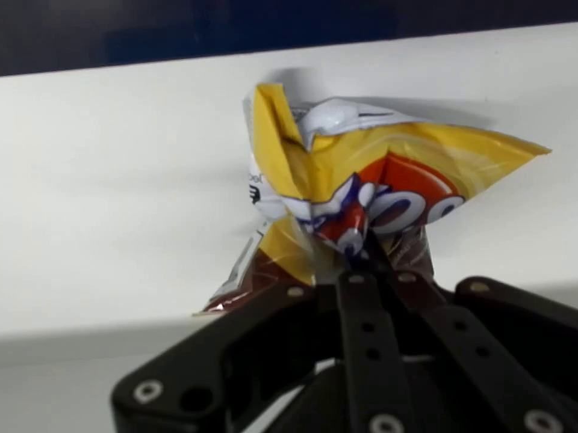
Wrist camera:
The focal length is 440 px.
Question: please estimate depth for the packet @ (400, 157)
(in m) Format: JSON
Answer: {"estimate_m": 0.148}

Question: The spot at (220, 138) farther than the spot at (261, 94) by? (in m) Format: JSON
Answer: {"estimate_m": 0.030}

Question: how far behind the spot at (389, 61), depth-wise, is the spot at (518, 112)? (in m) Format: JSON
Answer: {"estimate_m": 0.027}

Question: How far is the packet @ (400, 157) from the spot at (220, 138)? (in m) Format: JSON
Answer: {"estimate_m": 0.074}

